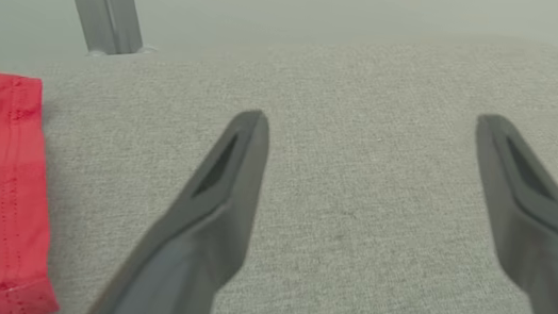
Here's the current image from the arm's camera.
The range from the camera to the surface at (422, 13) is 757 mm.
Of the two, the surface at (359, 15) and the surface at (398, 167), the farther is the surface at (359, 15).
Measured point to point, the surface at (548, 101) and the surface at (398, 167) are 154 mm apart.
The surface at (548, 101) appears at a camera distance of 373 mm.
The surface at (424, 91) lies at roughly 384 mm from the camera.
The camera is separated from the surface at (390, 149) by 324 mm.
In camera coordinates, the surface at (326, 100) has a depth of 375 mm.
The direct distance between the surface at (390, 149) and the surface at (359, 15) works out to 479 mm.
